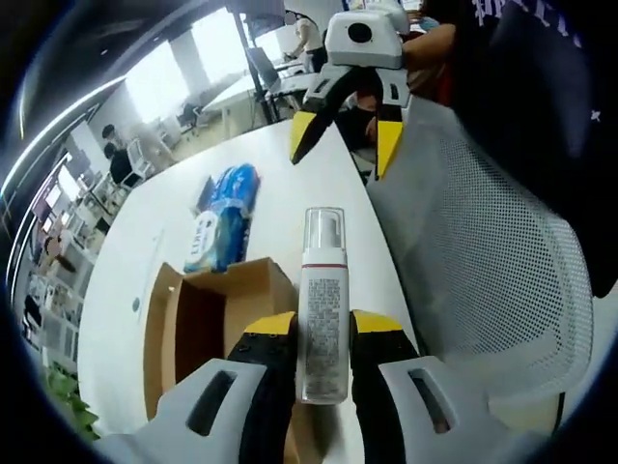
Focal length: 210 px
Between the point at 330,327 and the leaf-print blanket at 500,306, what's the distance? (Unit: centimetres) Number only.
No leaf-print blanket in view
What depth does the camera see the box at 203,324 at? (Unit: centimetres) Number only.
25.0
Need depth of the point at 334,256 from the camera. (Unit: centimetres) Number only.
11.8
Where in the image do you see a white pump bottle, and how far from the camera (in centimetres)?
323,318, 9.8 cm
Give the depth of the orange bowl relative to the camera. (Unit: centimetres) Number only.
Orange bowl not found
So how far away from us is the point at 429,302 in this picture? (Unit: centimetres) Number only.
24.2
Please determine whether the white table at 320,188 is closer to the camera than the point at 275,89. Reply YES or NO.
YES
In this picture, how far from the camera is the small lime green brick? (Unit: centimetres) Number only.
Not in the image
